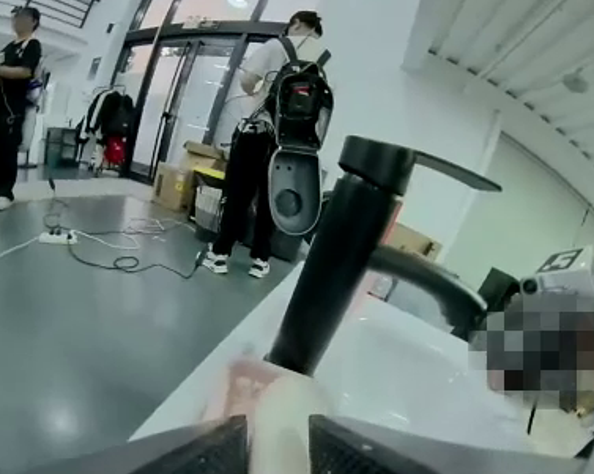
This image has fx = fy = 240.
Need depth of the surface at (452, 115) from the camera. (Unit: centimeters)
Roughly 236.4 cm
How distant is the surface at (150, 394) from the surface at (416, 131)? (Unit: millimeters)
Roughly 3080 mm
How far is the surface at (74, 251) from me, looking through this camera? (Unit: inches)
Roughly 41.6 in
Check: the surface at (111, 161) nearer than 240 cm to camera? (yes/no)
No
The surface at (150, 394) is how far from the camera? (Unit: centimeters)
Roughly 51.7 cm
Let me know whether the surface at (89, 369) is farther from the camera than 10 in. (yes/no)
Yes
